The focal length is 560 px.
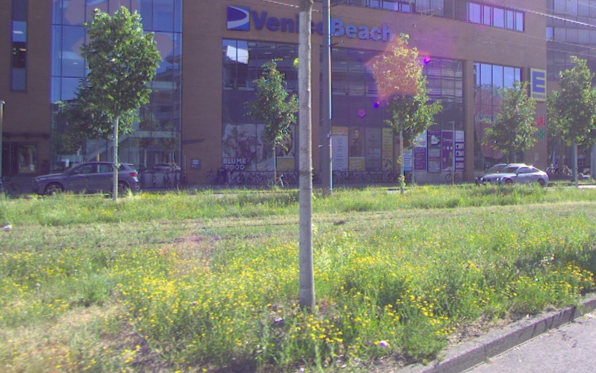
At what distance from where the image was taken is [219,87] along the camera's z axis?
41.5 meters

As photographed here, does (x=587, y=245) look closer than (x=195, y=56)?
Yes

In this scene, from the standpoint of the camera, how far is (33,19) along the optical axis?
3803 centimetres

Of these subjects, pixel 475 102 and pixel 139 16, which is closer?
pixel 139 16

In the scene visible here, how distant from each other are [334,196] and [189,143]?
24.2 metres

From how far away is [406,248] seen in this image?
25.0ft

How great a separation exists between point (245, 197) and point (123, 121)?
1363cm

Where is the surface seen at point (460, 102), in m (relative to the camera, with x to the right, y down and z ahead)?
(14.56, -7.21, 49.19)

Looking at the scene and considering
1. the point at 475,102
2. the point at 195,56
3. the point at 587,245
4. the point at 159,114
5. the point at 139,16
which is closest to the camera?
the point at 587,245

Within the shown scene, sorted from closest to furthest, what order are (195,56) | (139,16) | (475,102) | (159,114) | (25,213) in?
(25,213) → (139,16) → (159,114) → (195,56) → (475,102)

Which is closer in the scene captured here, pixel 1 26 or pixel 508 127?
pixel 1 26

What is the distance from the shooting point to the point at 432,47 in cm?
4736

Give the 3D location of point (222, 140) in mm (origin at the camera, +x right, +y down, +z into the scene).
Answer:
(-5615, -3302, 41810)

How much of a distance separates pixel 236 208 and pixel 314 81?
93.5 feet

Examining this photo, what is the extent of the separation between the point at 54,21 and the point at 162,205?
24.3 metres

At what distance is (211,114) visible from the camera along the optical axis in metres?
41.2

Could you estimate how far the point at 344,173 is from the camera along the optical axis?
143 ft

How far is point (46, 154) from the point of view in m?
38.7

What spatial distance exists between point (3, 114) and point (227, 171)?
50.2 feet

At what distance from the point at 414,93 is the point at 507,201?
5856 mm

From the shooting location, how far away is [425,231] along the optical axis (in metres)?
9.93

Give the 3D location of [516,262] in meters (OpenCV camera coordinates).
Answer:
(2.85, 0.95, 7.25)

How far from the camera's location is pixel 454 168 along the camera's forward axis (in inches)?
1845
